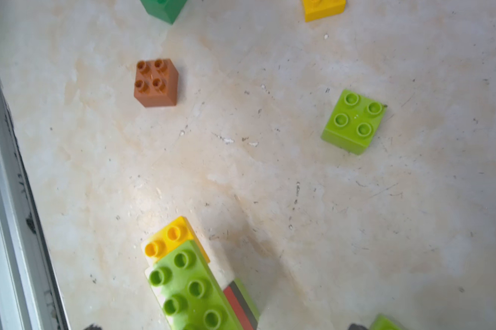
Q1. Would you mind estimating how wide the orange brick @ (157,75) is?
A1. 3.7 cm.

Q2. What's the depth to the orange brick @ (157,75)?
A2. 21.9 cm.

